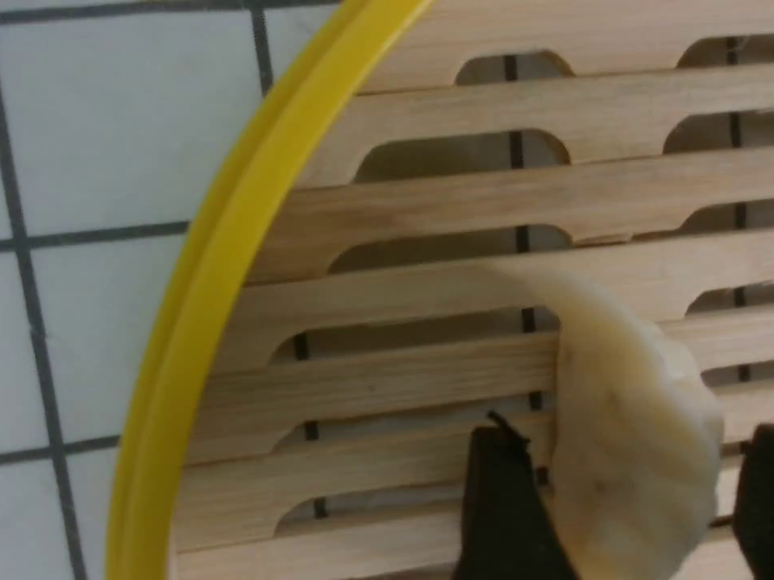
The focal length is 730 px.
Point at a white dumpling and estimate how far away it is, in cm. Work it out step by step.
Position in the image: (640, 421)
Edge pixels: (557, 429), (720, 411)
Size in pixels = √((720 − 557)² + (429 − 411)²) = 164 px
True size ≈ 2.5 cm
Distance = focal length × true size ÷ size in pixels = 730 × 2.5 ÷ 164 = 11.1 cm
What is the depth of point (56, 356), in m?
0.14
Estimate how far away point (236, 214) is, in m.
0.08
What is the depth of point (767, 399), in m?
0.13
